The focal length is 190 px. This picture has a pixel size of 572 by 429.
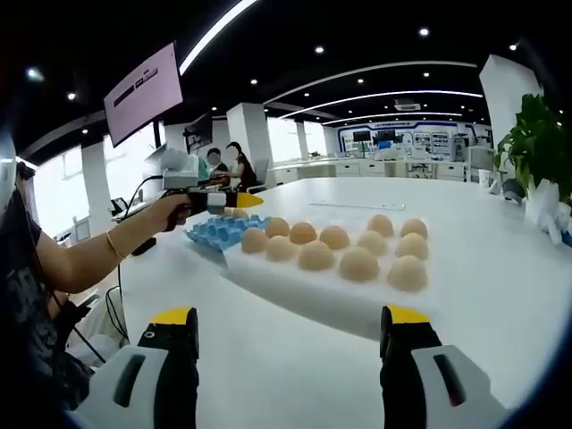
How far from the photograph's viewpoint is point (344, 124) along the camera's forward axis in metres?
6.023

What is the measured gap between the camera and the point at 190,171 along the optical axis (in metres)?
0.301

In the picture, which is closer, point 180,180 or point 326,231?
point 326,231

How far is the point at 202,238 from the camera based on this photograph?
370mm

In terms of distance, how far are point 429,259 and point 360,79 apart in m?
4.840

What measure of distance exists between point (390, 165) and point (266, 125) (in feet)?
11.428

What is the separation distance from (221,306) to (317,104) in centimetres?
630.9

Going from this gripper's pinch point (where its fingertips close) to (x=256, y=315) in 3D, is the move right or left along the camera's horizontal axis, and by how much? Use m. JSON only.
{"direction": "left", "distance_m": 0.048}

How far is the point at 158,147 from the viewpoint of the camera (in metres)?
0.751

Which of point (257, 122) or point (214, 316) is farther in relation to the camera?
point (257, 122)

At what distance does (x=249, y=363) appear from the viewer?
130 millimetres

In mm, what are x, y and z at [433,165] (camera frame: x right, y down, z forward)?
(2109, -818, 2081)

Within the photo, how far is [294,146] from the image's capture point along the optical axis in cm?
606.4

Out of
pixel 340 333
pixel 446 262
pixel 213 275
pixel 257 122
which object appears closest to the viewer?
pixel 340 333

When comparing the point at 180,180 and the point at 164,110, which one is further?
the point at 164,110

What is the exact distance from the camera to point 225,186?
2.667 meters

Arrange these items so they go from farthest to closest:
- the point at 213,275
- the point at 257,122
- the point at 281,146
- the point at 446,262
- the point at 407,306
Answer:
the point at 281,146 > the point at 257,122 > the point at 213,275 > the point at 446,262 > the point at 407,306

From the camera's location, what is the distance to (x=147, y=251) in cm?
41.9

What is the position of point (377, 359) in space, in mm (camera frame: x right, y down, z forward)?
(74, 114, 112)

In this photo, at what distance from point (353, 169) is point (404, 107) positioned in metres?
4.499

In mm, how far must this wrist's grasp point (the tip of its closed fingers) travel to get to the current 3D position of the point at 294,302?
80

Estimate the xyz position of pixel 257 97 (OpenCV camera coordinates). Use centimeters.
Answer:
(-80.4, -322.2, 410.7)

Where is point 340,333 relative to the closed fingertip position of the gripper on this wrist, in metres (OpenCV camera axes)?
(0.037, 0.050, 0.023)

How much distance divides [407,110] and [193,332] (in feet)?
23.964

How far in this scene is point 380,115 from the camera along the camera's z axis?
5.303 meters

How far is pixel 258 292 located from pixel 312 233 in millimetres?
114

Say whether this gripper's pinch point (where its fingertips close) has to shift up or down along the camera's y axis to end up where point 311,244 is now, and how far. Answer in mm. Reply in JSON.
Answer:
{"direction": "up", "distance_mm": 28}
